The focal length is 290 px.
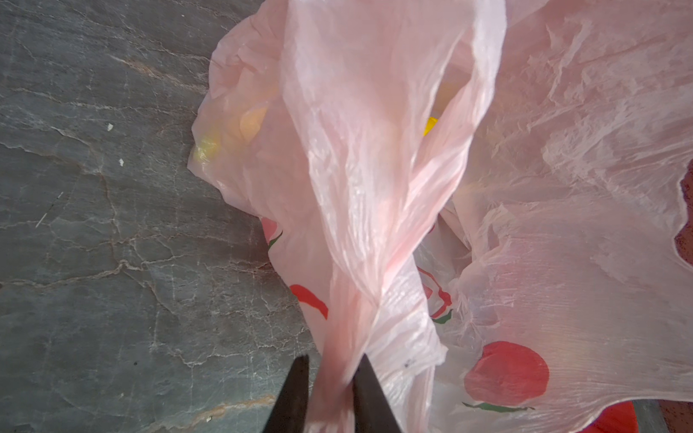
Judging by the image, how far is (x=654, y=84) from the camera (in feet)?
0.57

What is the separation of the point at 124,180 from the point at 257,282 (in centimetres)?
12.1

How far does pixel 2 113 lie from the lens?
6.90 inches

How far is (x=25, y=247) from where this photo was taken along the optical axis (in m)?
0.16

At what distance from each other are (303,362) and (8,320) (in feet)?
0.59

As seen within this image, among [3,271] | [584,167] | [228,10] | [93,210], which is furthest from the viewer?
[228,10]

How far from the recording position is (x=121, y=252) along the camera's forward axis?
0.612ft

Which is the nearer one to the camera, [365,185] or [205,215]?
[365,185]

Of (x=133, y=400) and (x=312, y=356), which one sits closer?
(x=133, y=400)

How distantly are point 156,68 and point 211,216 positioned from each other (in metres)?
0.14

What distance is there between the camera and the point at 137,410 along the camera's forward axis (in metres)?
0.17

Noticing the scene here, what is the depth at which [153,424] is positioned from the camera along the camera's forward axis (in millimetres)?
167

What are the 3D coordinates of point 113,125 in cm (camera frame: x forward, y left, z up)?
(21.0, 18.0, 6.6)

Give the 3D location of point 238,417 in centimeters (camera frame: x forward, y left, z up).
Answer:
(19.2, 7.2, -12.4)

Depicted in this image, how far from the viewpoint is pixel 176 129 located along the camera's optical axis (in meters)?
0.24

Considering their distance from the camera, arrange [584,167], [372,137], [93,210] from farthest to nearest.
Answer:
[584,167]
[93,210]
[372,137]

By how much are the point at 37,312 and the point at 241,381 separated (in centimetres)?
12.5

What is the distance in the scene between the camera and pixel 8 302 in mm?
150

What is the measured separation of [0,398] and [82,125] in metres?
0.16

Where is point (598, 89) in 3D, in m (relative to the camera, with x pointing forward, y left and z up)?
(0.186, -0.156, 0.074)

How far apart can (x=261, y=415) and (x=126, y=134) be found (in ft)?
0.72

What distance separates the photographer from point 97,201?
0.19m

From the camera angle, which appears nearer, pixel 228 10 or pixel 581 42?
pixel 581 42
